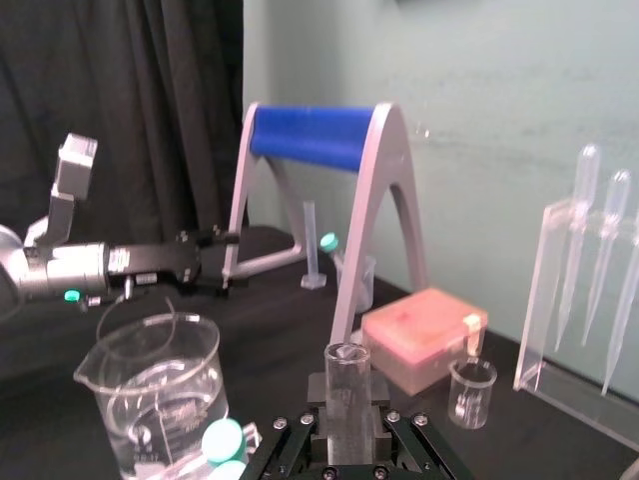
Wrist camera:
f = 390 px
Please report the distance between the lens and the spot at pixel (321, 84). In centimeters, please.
107.1 cm.

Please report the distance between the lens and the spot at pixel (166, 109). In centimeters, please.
101.6 cm.

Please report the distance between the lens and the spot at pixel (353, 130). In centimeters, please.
43.3 cm.

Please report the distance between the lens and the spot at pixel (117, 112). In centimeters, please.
107.8 cm.

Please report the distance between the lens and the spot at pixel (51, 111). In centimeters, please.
105.5 cm.

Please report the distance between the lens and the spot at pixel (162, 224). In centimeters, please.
110.3 cm.

